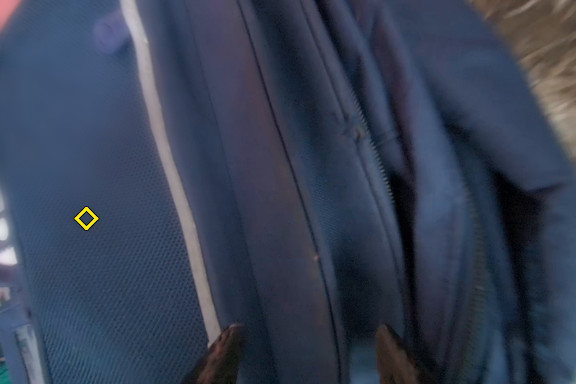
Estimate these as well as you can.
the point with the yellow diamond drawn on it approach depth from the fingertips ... 4 centimetres
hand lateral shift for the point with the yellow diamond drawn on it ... 11 centimetres to the left
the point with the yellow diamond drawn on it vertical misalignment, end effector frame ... 3 centimetres up
